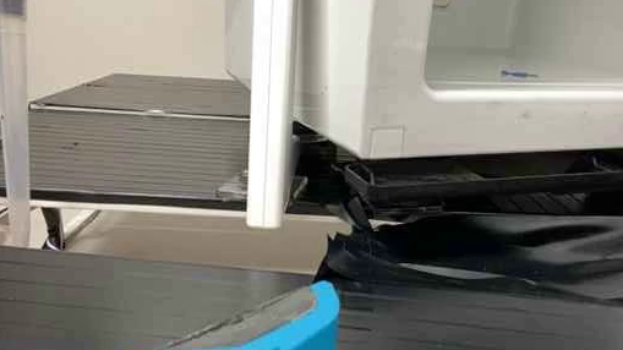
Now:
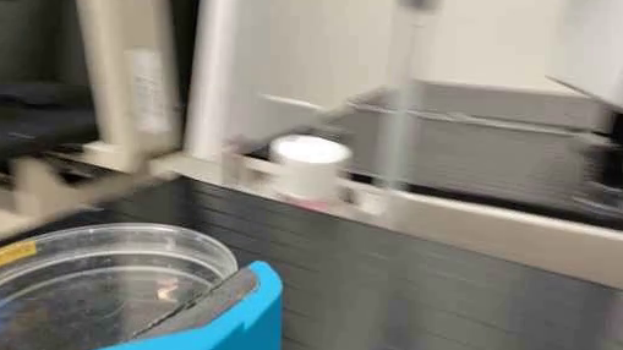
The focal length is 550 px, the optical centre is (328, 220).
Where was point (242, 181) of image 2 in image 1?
out of view
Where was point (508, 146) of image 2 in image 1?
[187, 138]
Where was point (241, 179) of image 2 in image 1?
out of view
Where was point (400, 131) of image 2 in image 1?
[17, 141]
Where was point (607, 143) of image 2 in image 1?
hidden
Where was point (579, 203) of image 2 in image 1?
[223, 191]
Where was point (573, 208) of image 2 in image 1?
[215, 196]
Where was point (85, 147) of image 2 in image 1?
out of view
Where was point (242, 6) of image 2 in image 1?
out of view
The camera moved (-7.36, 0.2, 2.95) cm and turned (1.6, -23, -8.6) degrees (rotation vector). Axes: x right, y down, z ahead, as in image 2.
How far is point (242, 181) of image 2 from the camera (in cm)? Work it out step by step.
Match in image 1: out of view, so can't triangulate
Depth by eye ≈ 46.4 cm
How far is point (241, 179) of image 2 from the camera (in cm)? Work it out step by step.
Match in image 1: out of view, so can't triangulate
Depth by eye ≈ 46.3 cm
